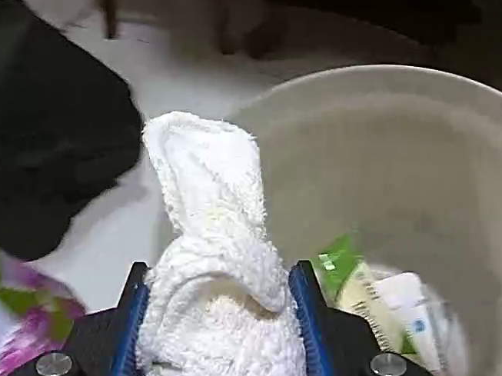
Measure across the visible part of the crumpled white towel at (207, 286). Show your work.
Real size ≈ 3.0 cm
Edge pixels: (150, 288), (287, 285)
Apparent size = √((287 − 150)² + (288 − 285)²) = 137 px
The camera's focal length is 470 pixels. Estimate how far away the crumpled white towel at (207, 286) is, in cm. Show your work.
Distance from the camera = focal length × real size ÷ apparent size = 470 × 3.0 ÷ 137 = 10.3 cm
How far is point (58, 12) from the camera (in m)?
1.436
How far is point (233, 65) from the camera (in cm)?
121.8
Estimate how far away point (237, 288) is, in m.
0.099
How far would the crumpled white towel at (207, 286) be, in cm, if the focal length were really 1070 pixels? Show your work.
Distance from the camera = focal length × real size ÷ apparent size = 1070 × 3.0 ÷ 137 = 23.4 cm
